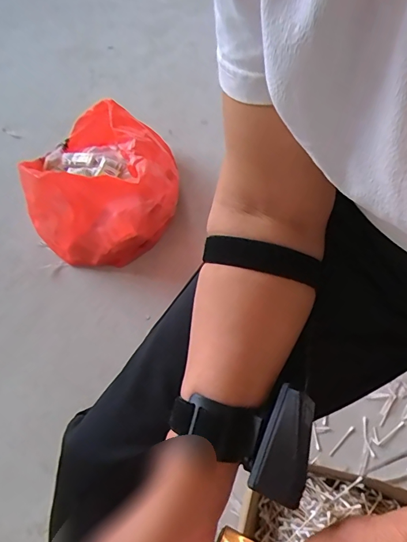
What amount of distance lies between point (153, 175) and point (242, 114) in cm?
63.7

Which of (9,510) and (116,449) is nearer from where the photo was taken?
(116,449)

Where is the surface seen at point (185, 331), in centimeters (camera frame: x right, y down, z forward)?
(-1.4, 4.6, 31.4)

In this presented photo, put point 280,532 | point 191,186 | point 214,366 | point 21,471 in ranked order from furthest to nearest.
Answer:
point 191,186, point 21,471, point 280,532, point 214,366

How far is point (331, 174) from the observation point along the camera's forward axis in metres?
0.226

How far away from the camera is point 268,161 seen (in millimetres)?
274

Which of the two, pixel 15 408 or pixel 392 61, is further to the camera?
pixel 15 408

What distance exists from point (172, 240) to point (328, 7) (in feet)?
2.666

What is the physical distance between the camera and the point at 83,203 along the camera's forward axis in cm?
81.8

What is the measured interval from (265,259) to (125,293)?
0.634m

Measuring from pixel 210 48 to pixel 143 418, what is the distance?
1.430 m

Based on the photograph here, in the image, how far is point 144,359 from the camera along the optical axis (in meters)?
0.340

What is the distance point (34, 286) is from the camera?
35.95 inches

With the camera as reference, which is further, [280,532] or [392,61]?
[280,532]

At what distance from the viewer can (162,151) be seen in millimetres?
968

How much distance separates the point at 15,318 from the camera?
870mm

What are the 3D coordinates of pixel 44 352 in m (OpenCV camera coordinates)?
(-0.321, 0.165, 0.834)

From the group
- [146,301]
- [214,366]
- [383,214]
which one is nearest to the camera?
[383,214]

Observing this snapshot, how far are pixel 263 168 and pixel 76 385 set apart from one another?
2.150ft

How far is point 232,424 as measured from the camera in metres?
0.270

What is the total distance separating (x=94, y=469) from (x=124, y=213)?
24.46 inches

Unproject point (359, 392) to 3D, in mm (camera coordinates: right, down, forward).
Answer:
(127, 99, 337)

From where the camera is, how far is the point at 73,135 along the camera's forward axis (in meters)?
1.036
